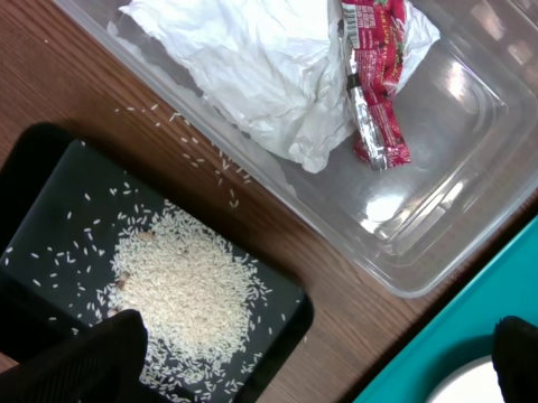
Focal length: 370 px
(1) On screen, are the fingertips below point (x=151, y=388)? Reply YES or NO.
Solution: NO.
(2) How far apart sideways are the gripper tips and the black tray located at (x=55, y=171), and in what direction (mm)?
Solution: Approximately 234 millimetres to the left.
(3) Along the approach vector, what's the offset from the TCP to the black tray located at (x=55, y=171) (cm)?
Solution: Roughly 22.5 centimetres.
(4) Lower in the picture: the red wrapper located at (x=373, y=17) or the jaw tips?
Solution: In the picture, the jaw tips appear lower than the red wrapper located at (x=373, y=17).
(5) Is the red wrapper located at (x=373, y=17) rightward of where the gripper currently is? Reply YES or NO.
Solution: YES
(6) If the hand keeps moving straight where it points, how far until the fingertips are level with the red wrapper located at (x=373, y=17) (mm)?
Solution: Still 207 millimetres.
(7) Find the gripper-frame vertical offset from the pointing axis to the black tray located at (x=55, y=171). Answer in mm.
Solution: It's 43 millimetres down in the gripper's frame.
